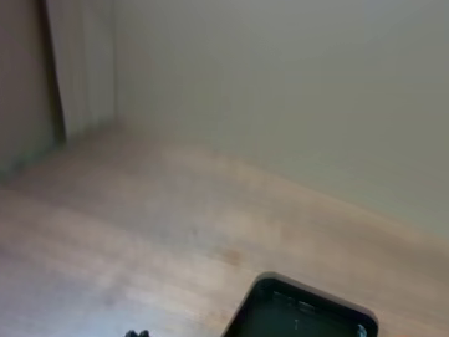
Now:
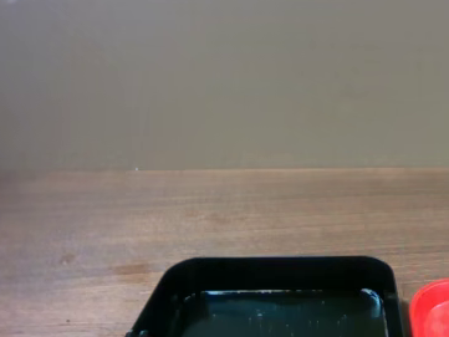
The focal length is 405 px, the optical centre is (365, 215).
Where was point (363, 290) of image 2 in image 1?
[359, 325]
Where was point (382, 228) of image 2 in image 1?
[387, 282]
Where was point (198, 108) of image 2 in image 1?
[299, 143]
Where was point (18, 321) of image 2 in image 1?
[168, 268]
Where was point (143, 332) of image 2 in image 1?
[240, 312]
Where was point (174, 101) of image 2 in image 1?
[286, 132]
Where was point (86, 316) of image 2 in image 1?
[203, 279]
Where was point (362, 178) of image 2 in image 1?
[390, 233]
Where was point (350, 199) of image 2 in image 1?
[375, 249]
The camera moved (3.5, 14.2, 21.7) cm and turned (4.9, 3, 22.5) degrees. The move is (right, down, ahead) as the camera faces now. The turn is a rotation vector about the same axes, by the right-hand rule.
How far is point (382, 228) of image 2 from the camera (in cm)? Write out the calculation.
Same point in image 1: (387, 282)
Lens distortion: small
Without the rotation = (387, 282) rotated by (-4.9, -3, -22.5) degrees = (398, 307)
Parallax in y = 307 − 228 = 79 px
Pixels from centre = 307 − 215 = 92 px
Depth = (focal length × move down − pixels from centre × move ahead) ÷ parallax = (405 × 14.2 − 92 × 21.7) ÷ 79 = (5751 − 1996.4) ÷ 79 = 3754.6 ÷ 79 = 47.5 cm
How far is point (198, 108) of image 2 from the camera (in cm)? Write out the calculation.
Same point in image 1: (299, 143)
Lens distortion: small
Without the rotation = (299, 143) rotated by (-4.9, -3, -22.5) degrees = (262, 212)
Parallax in y = 212 − 108 = 104 px
Pixels from centre = 212 − 215 = -3 px
Depth = (focal length × move down − pixels from centre × move ahead) ÷ parallax = (405 × 14.2 − (-3) × 21.7) ÷ 104 = (5751 − (-65.1)) ÷ 104 = 5816.1 ÷ 104 = 55.9 cm
